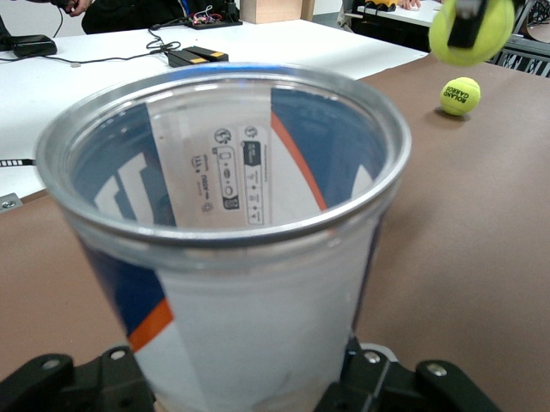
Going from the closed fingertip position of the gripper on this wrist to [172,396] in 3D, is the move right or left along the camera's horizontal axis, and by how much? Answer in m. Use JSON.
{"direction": "left", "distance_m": 0.022}

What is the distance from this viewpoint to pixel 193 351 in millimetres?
83

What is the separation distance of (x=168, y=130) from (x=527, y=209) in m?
0.47

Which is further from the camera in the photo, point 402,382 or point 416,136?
point 416,136

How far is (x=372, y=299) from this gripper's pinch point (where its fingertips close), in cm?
16.4

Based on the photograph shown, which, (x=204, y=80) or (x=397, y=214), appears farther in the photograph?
(x=397, y=214)

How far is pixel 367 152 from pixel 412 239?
27.8cm

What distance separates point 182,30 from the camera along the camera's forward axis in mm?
1069

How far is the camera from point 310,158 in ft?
0.46

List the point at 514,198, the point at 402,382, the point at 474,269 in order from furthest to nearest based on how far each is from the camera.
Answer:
the point at 514,198, the point at 474,269, the point at 402,382

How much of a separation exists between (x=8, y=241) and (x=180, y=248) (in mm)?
336

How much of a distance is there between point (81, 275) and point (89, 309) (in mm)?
39

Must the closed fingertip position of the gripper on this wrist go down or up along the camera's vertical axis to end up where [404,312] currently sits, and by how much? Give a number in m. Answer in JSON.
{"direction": "down", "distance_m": 0.028}

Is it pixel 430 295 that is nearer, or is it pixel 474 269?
pixel 430 295

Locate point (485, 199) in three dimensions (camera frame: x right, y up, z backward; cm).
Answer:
(27.5, 1.3, -43.6)

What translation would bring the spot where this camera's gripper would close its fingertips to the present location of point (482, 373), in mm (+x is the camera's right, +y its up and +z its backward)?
(166, -62, -86)

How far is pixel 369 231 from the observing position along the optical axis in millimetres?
87

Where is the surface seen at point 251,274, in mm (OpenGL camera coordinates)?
(-6, -14, -70)

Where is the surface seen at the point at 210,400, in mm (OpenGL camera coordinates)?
(-19, -55, -96)

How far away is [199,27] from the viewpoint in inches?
43.03

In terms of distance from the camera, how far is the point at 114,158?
12.0 cm

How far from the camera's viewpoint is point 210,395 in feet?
0.31

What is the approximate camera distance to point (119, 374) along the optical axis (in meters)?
0.10

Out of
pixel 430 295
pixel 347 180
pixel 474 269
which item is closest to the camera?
pixel 347 180

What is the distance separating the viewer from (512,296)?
312mm

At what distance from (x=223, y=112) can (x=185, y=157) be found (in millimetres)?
25

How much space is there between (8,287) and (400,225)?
381mm
